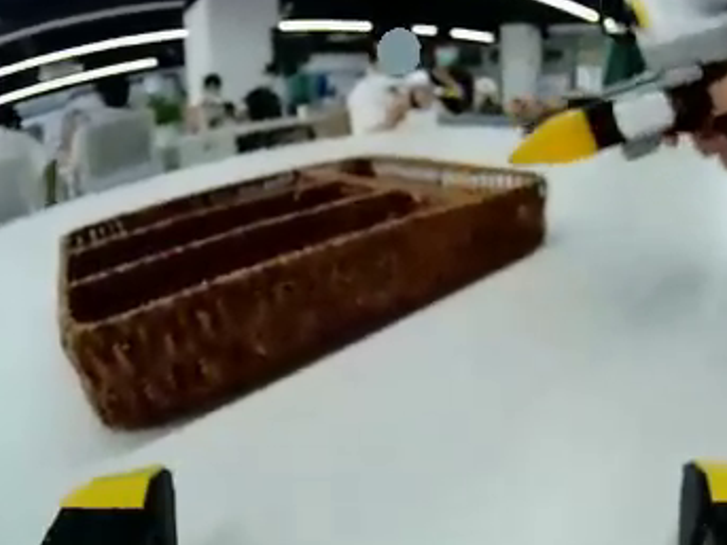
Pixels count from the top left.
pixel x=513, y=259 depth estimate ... 31.8 centimetres
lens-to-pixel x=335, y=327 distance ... 23.6 centimetres
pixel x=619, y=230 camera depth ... 36.2 centimetres
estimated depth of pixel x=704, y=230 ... 34.3 centimetres
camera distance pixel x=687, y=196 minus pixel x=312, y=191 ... 6.1 centimetres
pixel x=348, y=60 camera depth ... 438.0 centimetres
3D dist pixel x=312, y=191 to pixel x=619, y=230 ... 28.5 centimetres
